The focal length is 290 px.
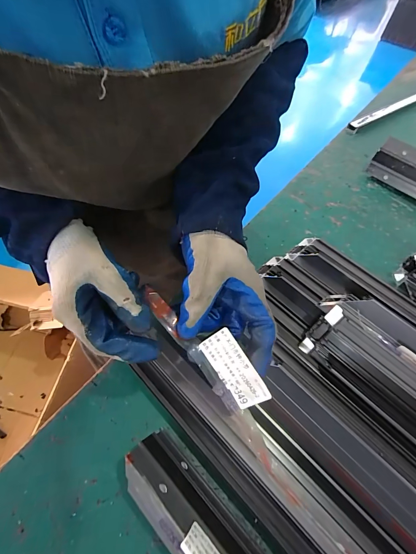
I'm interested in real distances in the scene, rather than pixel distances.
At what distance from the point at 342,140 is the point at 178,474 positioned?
31.10 inches

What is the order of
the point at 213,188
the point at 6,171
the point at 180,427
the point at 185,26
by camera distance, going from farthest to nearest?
1. the point at 180,427
2. the point at 213,188
3. the point at 6,171
4. the point at 185,26

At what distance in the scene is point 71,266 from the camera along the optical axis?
0.23m

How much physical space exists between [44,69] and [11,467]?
365 mm

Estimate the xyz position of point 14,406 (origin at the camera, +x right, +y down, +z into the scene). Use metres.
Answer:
(-0.700, 0.469, 0.992)

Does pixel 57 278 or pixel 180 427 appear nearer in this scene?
pixel 57 278

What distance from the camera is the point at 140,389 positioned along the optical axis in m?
0.35

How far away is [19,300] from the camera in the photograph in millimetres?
1042

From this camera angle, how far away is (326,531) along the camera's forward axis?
0.785ft

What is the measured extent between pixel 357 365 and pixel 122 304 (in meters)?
0.28

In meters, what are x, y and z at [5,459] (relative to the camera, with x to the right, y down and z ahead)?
(-0.688, 0.621, 0.925)

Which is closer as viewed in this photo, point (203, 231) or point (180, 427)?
point (203, 231)

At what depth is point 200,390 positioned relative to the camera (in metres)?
0.29

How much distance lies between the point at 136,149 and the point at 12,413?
3.844 feet

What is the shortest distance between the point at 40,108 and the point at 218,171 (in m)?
0.14

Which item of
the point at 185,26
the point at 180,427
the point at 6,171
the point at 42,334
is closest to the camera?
the point at 185,26

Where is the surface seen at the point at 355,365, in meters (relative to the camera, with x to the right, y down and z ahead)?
(0.169, 0.104, 0.343)

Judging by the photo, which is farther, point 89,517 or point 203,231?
point 89,517

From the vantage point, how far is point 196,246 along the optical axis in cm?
24.6

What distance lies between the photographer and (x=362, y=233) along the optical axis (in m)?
0.55

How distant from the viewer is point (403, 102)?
0.83m

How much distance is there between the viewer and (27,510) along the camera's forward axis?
0.904ft

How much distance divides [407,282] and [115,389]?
1.520 ft
